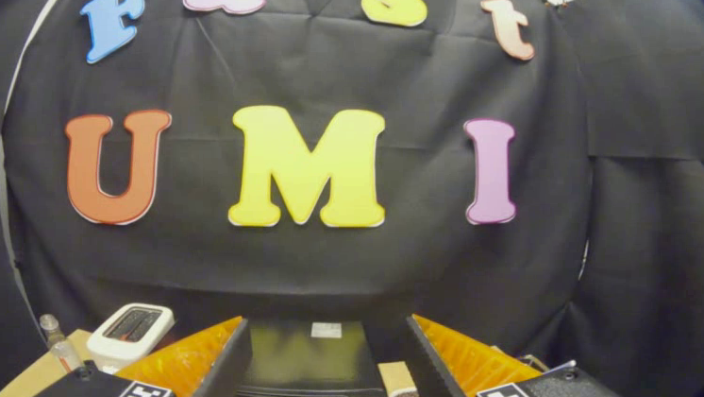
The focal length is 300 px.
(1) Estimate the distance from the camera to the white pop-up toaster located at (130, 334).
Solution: Approx. 375 mm.
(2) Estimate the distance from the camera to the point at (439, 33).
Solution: Approx. 693 mm.
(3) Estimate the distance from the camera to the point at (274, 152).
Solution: Approx. 645 mm.
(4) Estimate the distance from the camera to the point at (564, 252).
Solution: Approx. 772 mm.
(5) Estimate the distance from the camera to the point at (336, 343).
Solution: Approx. 416 mm.
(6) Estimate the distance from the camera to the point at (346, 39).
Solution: Approx. 660 mm.
